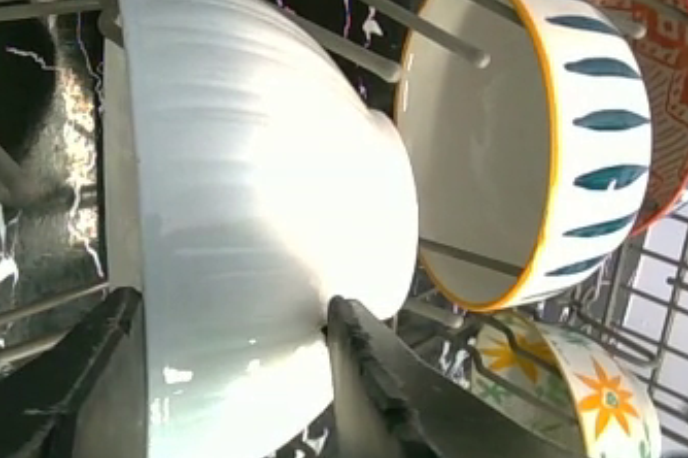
fingertip-to-cream-white bowl at (244, 248) distance (centimetres) ... 1.3
